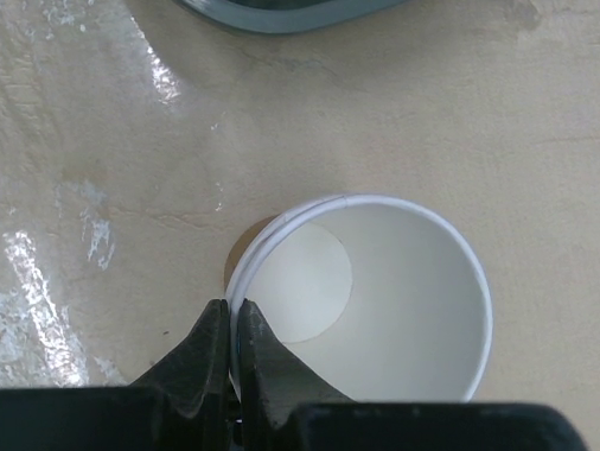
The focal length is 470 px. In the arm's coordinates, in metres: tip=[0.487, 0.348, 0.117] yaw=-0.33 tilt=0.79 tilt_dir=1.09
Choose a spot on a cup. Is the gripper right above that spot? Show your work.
Cup: pixel (368, 285)
Spot straight below the gripper: (209, 270)
Gap right in the image: about 0.068 m
Gap up in the image: about -0.003 m
Image right, in the arm's axes = (cos(yaw), sin(yaw)) = (cos(-0.33), sin(-0.33)) = (0.946, -0.324)
Image up, in the arm's axes = (-sin(yaw), cos(yaw)) = (0.324, 0.946)
Move = gap right * image right + gap up * image up = 0.068 * (0.946, -0.324) + (-0.003) * (0.324, 0.946) = (0.063, -0.025) m
New position = tip + move = (0.487, 0.348) + (0.063, -0.025) = (0.550, 0.323) m
Length of the move = sqrt(0.063^2 + (-0.025)^2) = 0.068 m
Lined up (within 0.02 m)? 0.068 >= 0.02, so no
